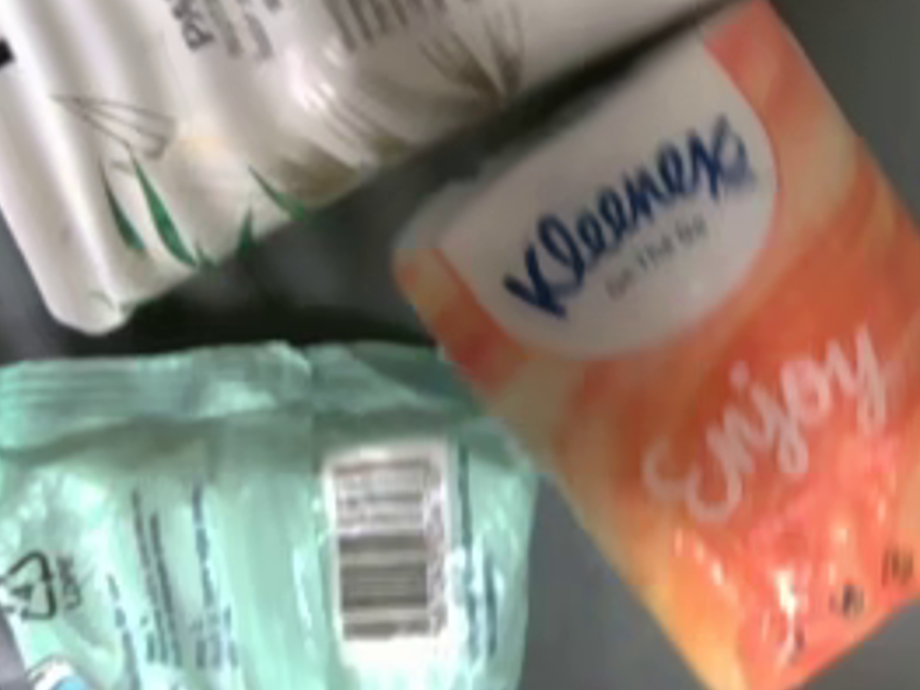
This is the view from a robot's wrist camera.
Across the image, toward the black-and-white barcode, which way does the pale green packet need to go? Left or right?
right
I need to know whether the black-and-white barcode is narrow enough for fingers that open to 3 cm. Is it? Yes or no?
yes
